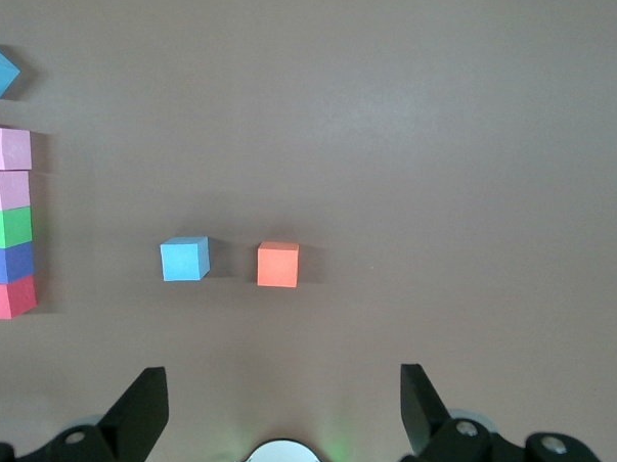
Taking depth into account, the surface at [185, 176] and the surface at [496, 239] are 534 millimetres apart.
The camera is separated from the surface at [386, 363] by 711 millimetres.
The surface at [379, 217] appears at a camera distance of 665 millimetres.
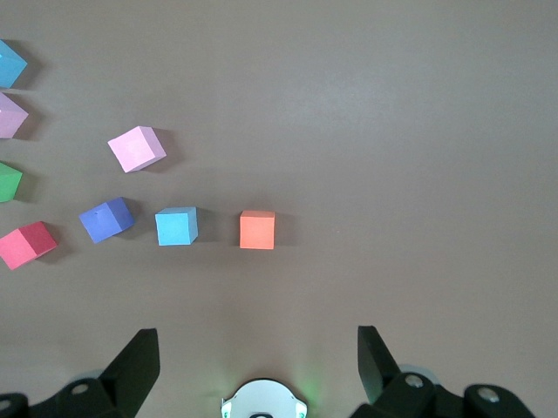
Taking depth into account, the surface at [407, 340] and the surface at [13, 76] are 926 millimetres apart.
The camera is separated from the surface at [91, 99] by 624 millimetres.
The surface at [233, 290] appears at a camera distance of 699 millimetres.
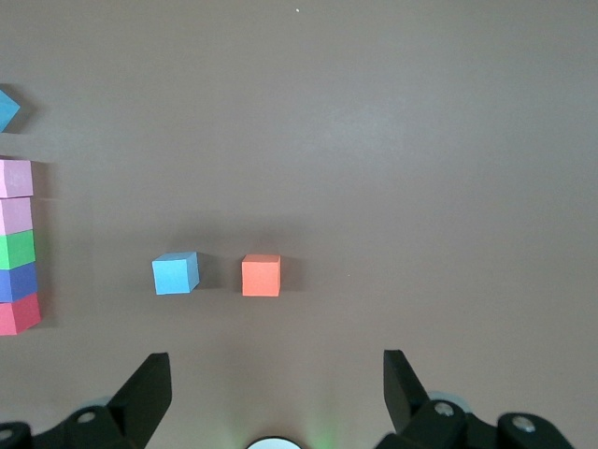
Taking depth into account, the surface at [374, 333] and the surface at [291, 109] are 442 millimetres apart.
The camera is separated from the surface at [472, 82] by 622 millimetres.
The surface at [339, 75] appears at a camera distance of 622 millimetres.
